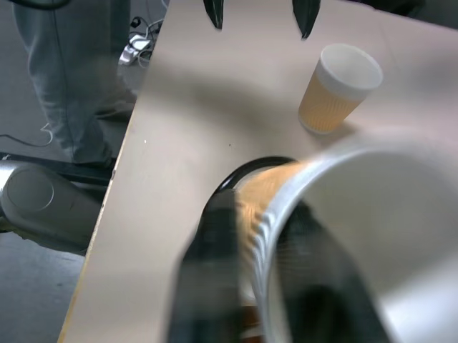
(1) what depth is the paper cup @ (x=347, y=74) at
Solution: Approx. 30.5 centimeters.
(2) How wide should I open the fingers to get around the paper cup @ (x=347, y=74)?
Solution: Approx. 6.3 centimeters.
